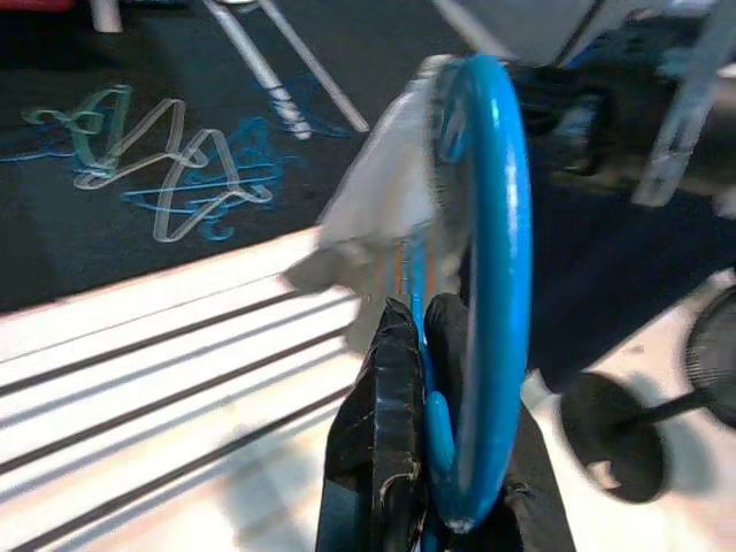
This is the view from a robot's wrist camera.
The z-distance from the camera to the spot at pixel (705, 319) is 88.8 cm.
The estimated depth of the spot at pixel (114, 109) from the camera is 110.4 cm.
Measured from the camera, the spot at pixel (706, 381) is 88.9 cm away.
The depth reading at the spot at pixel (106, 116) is 108.5 cm.
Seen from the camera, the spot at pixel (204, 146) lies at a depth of 113.3 cm.
